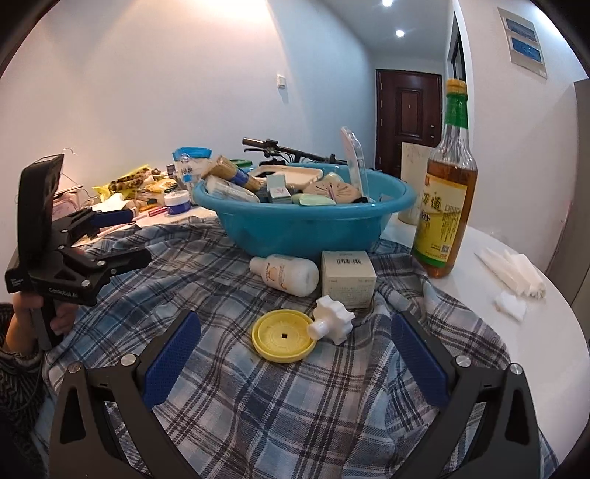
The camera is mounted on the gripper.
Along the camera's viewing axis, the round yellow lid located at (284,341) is 0.191 m out.
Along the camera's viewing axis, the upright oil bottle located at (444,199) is 0.222 m out.
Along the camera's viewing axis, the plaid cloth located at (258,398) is 0.144 m out.
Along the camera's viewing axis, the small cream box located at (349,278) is 0.212 m out.
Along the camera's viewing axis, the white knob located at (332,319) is 0.181 m out.
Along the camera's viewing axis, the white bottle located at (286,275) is 0.231 m out.
